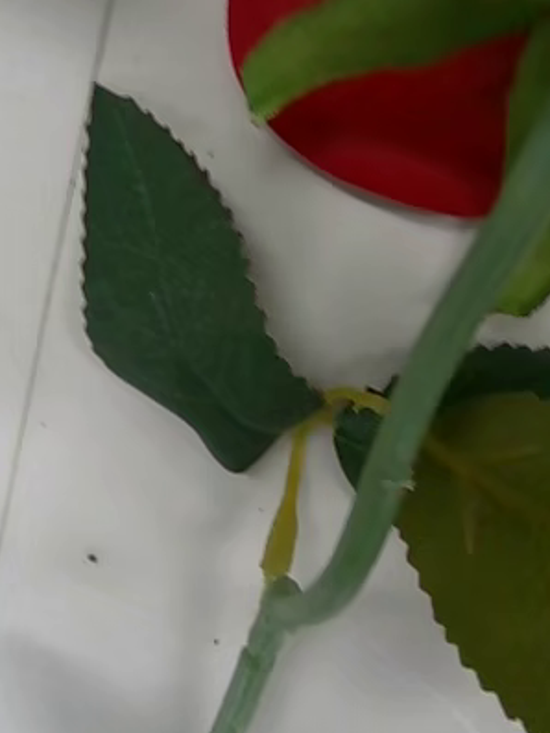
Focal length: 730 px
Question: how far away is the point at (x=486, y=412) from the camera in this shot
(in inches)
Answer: 3.9 in

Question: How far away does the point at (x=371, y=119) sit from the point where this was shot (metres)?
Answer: 0.089 m

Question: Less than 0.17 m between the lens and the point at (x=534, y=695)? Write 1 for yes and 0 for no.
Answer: 1

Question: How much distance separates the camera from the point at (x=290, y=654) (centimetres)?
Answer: 12.7 cm

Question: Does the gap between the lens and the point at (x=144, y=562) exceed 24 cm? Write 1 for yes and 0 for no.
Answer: 0

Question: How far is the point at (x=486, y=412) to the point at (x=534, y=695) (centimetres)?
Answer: 3.6 cm

